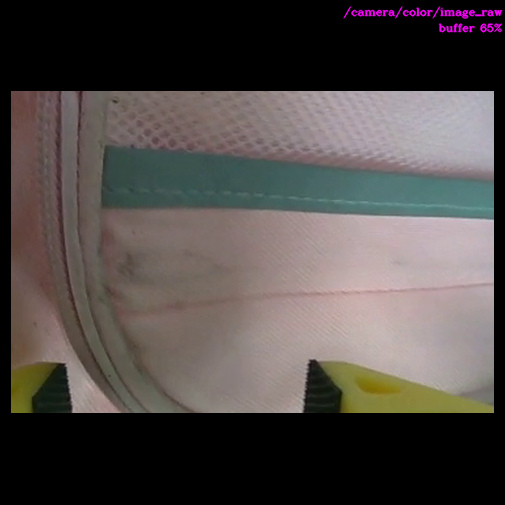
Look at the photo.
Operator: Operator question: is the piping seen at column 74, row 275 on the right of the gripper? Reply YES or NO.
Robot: NO.
